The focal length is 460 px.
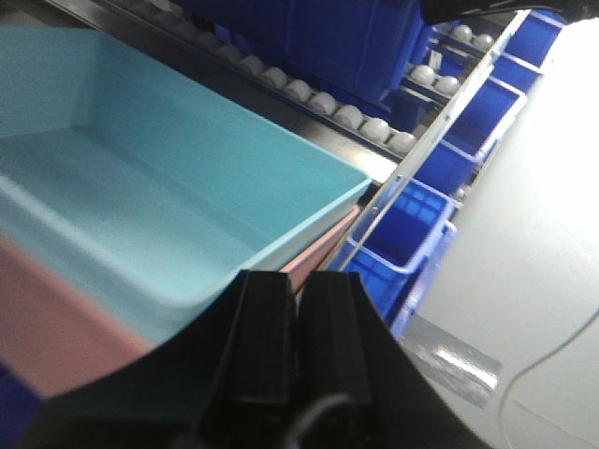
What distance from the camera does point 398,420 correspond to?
0.067 meters

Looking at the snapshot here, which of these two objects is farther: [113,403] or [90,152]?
[90,152]

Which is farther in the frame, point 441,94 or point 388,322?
point 388,322

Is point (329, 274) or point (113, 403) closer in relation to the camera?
point (113, 403)

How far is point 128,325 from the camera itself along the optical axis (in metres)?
0.225

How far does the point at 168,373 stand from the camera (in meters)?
0.075

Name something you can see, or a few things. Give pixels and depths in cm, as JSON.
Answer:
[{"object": "sky-blue bin", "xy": [141, 187], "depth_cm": 42.9}]

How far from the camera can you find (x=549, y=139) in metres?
1.153

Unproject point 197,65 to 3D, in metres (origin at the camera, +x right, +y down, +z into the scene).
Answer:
(-0.111, -0.169, 0.567)

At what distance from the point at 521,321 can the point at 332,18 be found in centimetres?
97.4

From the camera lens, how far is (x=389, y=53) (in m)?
0.540

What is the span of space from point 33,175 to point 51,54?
0.109 meters

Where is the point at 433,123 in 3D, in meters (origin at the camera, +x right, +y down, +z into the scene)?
(0.167, -0.092, 0.534)

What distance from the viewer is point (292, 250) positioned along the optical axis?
11.68 inches

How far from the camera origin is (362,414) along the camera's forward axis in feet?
0.235

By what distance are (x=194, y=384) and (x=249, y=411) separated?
11mm

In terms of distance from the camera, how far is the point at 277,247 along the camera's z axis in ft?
0.852
